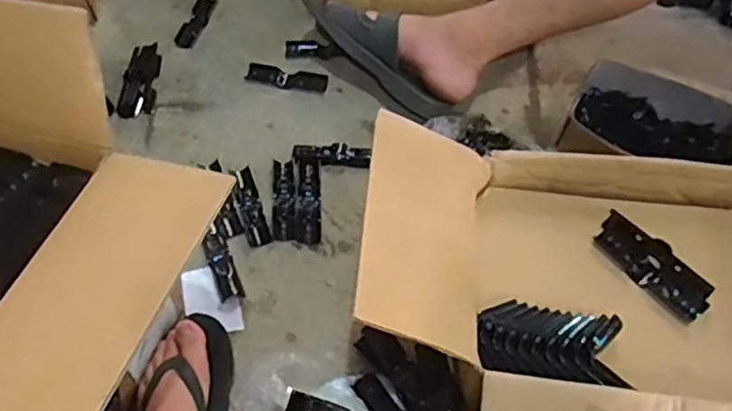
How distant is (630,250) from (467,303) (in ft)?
0.748

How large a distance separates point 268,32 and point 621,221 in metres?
0.637

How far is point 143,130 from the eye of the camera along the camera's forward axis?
99.1 cm

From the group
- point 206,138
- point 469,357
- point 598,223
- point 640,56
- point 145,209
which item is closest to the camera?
point 145,209

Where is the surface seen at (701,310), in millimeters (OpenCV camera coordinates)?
(353, 111, 745)

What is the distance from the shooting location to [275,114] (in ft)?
3.308

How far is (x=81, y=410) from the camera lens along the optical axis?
0.452m

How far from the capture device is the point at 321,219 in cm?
89.9

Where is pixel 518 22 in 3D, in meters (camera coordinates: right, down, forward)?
(0.208, -0.252, 0.939)

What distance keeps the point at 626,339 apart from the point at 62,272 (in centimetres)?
55.8

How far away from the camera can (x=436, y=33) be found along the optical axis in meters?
0.957

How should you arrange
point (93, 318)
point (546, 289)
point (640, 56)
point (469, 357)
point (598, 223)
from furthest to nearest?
point (640, 56), point (598, 223), point (546, 289), point (469, 357), point (93, 318)

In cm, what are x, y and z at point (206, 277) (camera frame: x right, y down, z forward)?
(-20.6, 9.3, 84.8)

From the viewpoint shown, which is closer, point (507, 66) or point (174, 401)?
point (174, 401)

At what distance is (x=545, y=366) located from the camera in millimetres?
675

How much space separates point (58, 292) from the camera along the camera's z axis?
0.529m

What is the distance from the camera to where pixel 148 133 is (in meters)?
0.991

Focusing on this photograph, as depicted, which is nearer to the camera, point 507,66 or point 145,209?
point 145,209

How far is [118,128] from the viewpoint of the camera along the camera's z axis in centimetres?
99.0

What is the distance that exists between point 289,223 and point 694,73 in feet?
2.299

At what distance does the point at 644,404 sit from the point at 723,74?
2.234 ft

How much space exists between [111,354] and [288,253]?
404mm

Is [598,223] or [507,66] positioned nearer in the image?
[598,223]
